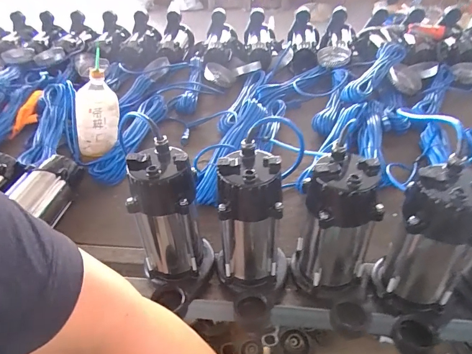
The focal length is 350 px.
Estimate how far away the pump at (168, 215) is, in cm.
53.8
